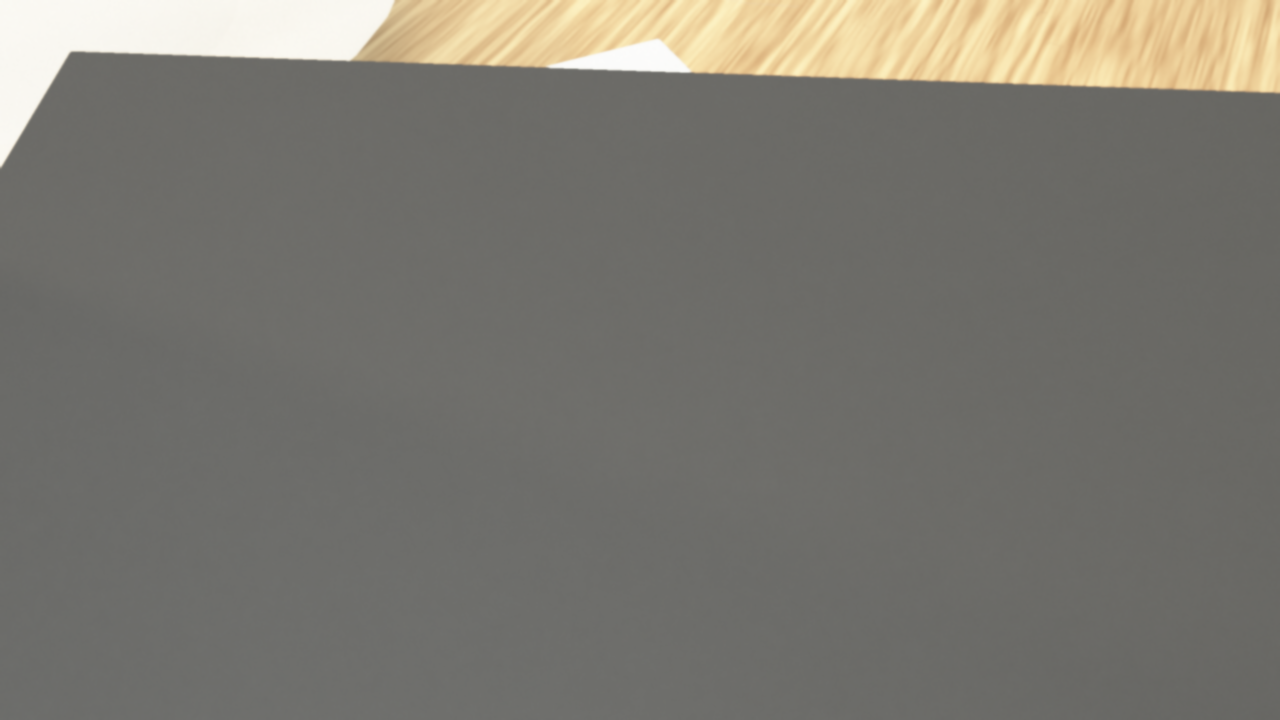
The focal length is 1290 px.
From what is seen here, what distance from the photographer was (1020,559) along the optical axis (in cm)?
12.0

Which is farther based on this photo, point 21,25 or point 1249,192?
point 21,25

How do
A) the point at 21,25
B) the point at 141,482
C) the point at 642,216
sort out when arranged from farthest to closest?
the point at 21,25
the point at 642,216
the point at 141,482

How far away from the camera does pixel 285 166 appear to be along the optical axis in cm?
15.9

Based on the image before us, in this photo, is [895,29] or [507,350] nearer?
[507,350]

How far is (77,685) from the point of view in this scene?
10.7 cm

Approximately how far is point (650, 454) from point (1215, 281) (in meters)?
0.072

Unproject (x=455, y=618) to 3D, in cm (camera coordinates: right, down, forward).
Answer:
(-1.6, 2.3, 11.3)

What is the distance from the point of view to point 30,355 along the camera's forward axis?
0.134 meters

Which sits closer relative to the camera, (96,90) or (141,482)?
(141,482)

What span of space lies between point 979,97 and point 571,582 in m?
0.097

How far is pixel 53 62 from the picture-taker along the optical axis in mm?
322

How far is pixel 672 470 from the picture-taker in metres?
0.127

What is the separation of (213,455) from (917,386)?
0.072 m

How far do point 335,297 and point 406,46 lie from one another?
0.215 meters

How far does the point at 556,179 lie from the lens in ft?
0.523

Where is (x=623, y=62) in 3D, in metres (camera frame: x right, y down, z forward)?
(-0.003, -0.057, 0.246)

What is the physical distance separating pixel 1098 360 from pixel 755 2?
24.7cm

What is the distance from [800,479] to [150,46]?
26.3cm

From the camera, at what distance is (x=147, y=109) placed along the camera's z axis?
0.547 ft

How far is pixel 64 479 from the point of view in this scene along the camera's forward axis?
0.123 metres

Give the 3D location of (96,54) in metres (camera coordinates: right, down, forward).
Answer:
(-0.074, -0.041, 0.176)

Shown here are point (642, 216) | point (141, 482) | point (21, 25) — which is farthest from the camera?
point (21, 25)
